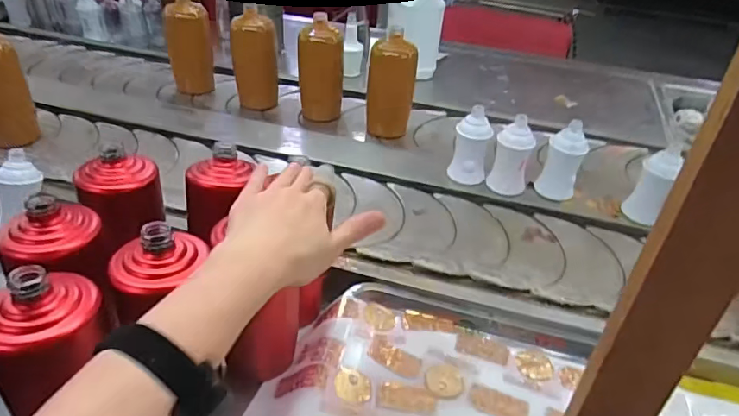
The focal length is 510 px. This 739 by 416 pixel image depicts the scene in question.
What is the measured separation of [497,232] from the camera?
0.749 meters

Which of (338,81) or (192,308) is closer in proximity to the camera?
(192,308)

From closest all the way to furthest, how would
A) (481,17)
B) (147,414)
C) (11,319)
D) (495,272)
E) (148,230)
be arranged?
(147,414), (11,319), (148,230), (495,272), (481,17)

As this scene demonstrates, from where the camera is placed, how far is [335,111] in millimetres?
1003

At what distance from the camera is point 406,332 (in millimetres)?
587

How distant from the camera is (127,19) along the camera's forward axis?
52.07 inches

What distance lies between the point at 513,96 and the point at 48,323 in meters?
1.090

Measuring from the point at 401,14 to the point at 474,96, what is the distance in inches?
10.23

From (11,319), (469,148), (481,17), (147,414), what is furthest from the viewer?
(481,17)

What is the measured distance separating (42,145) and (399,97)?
61.6cm

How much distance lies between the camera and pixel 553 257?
2.293 ft

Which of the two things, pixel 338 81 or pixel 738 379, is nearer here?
pixel 738 379

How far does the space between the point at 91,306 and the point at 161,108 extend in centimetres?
67.2

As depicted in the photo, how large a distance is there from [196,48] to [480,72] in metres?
0.723

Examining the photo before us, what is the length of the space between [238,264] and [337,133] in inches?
26.71

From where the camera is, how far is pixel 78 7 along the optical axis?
4.274ft

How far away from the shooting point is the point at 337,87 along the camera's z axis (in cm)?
97.5

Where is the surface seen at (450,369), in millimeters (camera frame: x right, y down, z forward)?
(88, 177, 559)

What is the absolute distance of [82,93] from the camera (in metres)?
1.019

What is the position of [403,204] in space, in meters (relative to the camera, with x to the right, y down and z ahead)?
(0.053, -0.005, 0.792)

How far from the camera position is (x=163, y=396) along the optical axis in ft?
0.895

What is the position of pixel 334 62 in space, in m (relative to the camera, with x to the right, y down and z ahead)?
(-0.065, -0.269, 0.945)

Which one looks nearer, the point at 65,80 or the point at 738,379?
the point at 738,379
